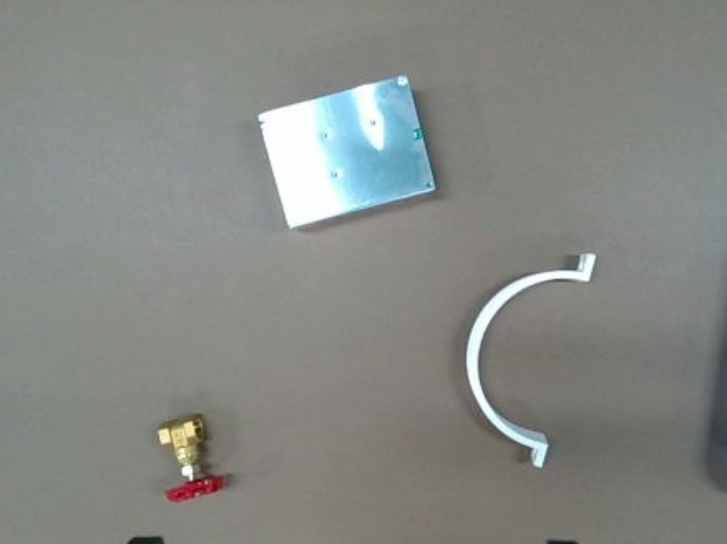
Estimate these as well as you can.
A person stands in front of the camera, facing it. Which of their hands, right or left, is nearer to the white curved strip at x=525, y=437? left
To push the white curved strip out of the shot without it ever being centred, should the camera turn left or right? left
